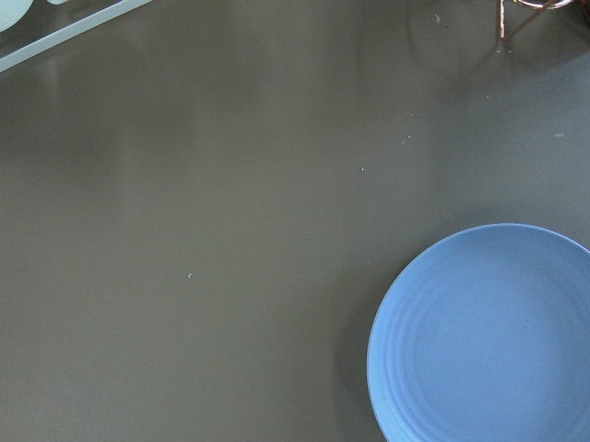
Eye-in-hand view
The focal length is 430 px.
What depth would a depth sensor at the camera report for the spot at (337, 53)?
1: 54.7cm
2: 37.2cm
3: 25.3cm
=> 2: 37.2cm
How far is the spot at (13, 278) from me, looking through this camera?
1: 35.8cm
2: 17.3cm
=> 1: 35.8cm
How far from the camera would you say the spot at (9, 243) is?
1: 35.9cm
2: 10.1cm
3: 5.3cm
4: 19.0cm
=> 1: 35.9cm
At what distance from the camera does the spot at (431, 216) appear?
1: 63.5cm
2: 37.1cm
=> 2: 37.1cm
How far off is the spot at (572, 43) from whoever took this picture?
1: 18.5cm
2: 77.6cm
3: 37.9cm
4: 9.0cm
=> 3: 37.9cm
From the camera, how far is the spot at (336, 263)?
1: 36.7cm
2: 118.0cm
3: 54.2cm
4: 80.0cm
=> 1: 36.7cm
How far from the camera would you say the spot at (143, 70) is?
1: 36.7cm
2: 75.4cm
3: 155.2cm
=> 1: 36.7cm
